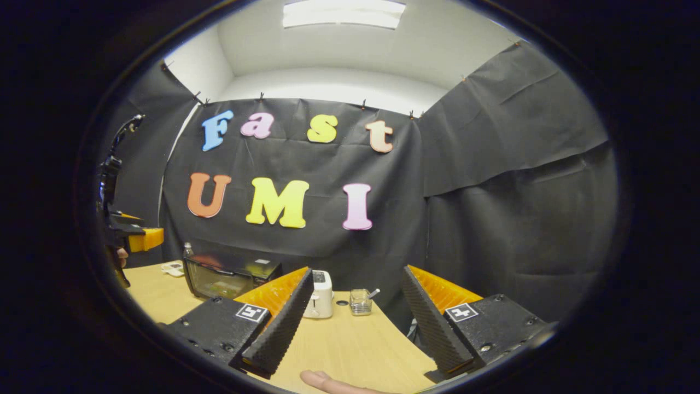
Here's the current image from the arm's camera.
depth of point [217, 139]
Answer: That's 0.849 meters.
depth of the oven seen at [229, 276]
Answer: That's 0.447 meters.
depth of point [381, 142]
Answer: That's 1.134 meters.
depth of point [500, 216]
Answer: That's 0.546 meters.
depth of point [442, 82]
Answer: That's 1.746 meters.
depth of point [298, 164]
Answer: That's 1.017 meters.
